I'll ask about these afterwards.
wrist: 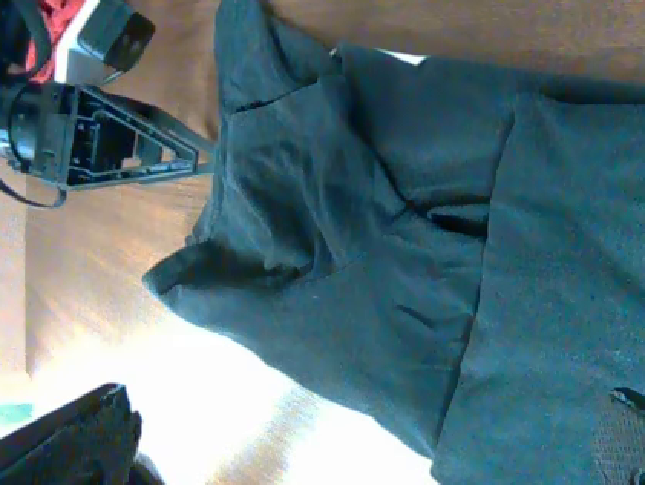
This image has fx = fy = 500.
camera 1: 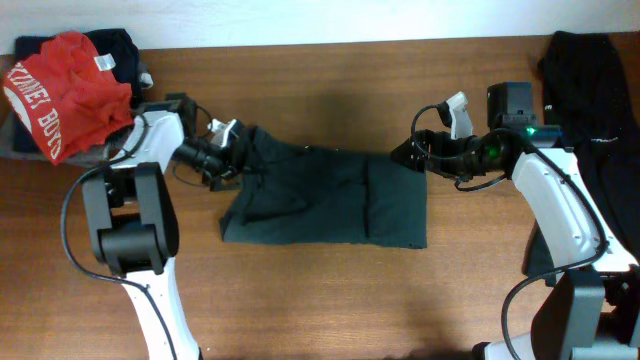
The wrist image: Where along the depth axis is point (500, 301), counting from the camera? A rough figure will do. Depth: 0.23m.
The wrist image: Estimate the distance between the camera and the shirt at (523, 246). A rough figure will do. Looks like 0.23m.
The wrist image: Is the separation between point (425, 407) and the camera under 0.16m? no
